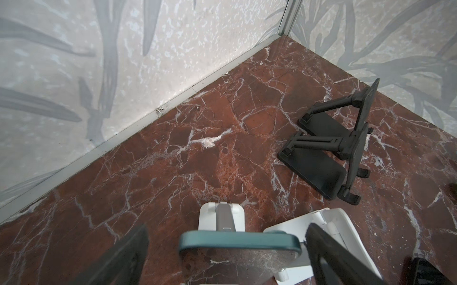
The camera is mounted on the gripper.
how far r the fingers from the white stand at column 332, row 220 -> 14 cm
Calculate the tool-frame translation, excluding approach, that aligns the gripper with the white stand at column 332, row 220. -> right by 11 cm, down by 6 cm
